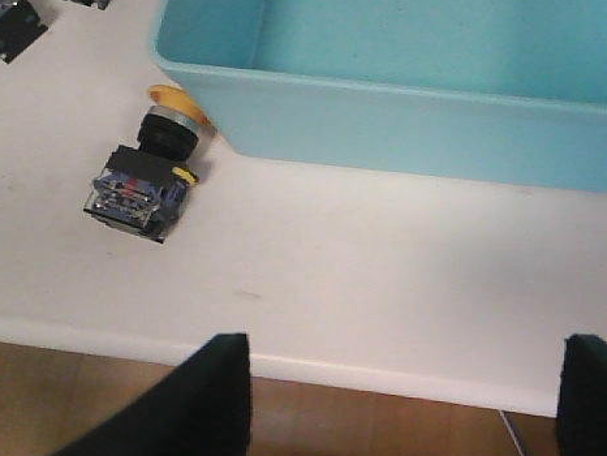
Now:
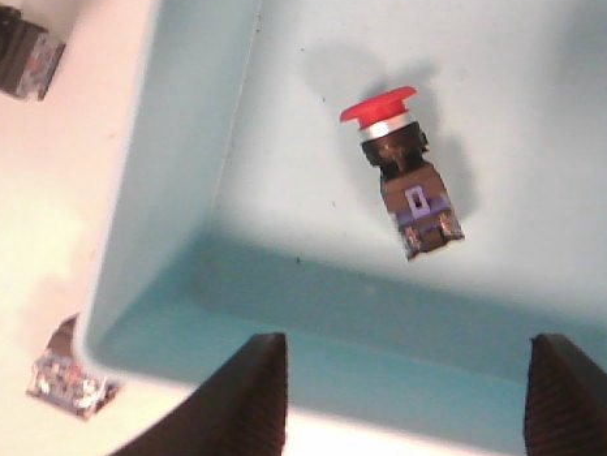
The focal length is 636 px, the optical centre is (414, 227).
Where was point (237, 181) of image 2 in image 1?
[271, 44]
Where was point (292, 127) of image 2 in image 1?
[314, 0]
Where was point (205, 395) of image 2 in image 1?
on the gripper
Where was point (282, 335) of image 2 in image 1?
on the gripper
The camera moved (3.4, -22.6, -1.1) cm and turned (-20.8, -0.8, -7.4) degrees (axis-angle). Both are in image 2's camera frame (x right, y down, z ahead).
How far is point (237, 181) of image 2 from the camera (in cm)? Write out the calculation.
Match in image 1: (271, 44)
Lens distortion: small
Without the rotation = (271, 44) rotated by (20.8, 0.8, 7.4) degrees = (299, -270)
Parallax in y = -270 - 181 = -451 px
Pixels from centre = -270 - 227 = -497 px
Depth = (focal length × move down - pixels from centre × move ahead) / parallax = (636 × (-22.6) - (-497) × (-1.1)) / (-451) = (-14373.6 - 546.7) / (-451) = -14920.3 / (-451) = 33.1 cm
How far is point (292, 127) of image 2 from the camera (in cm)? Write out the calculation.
Match in image 1: (314, 0)
Lens distortion: small
Without the rotation = (314, 0) rotated by (20.8, 0.8, 7.4) degrees = (355, -328)
Parallax in y = -328 - 127 = -455 px
Pixels from centre = -328 - 227 = -555 px
Depth = (focal length × move down - pixels from centre × move ahead) / parallax = (636 × (-22.6) - (-555) × (-1.1)) / (-455) = (-14373.6 - 610.5) / (-455) = -14984.1 / (-455) = 32.9 cm
